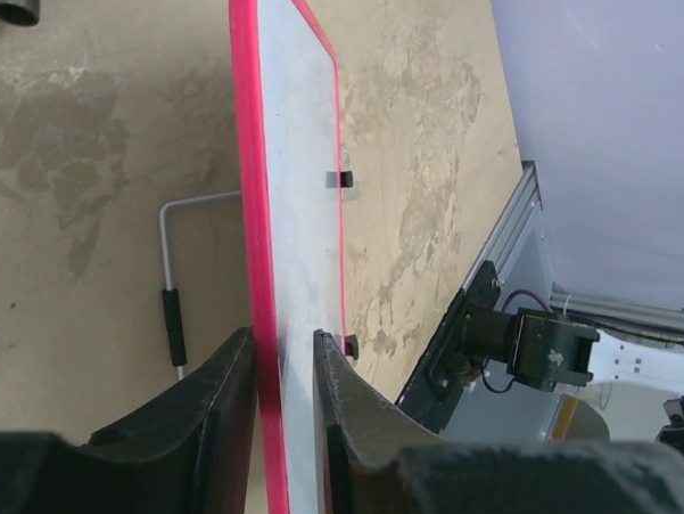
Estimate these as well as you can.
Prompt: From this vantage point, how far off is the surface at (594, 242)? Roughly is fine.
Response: Roughly 83 centimeters

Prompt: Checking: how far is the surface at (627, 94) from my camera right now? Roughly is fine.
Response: Roughly 64 centimeters

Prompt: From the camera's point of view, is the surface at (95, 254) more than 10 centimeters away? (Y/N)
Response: Y

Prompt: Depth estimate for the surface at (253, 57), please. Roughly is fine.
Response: Roughly 12 centimeters

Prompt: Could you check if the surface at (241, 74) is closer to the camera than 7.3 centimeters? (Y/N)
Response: N

